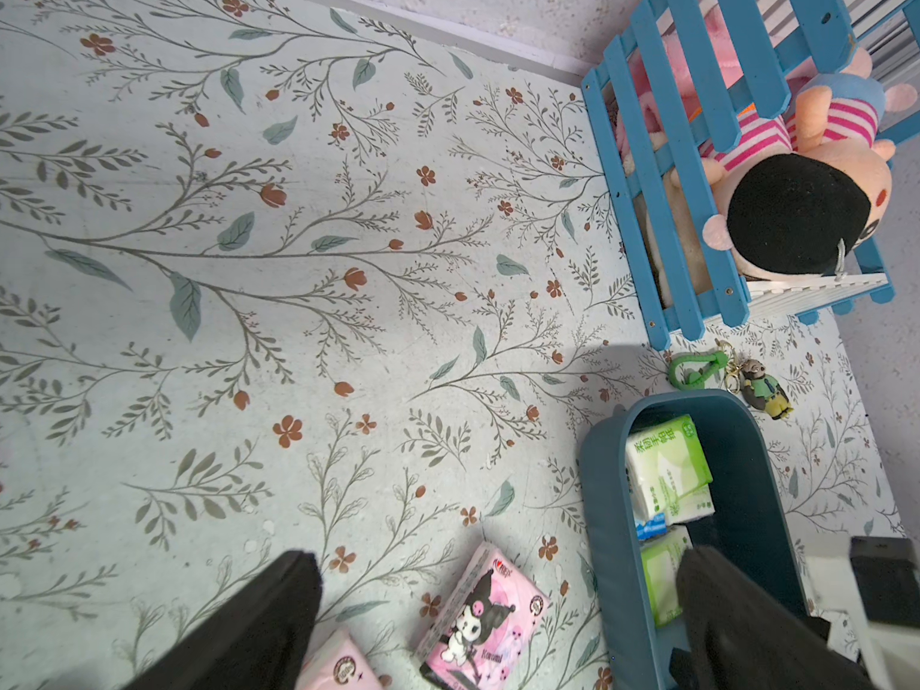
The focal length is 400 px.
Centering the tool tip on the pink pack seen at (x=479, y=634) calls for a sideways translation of 2 centimeters to the left.
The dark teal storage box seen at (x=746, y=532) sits 36 centimeters from the gripper's fingertips.
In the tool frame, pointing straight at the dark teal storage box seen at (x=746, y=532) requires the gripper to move down.
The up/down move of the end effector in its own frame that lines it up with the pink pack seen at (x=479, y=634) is 17 centimeters down.
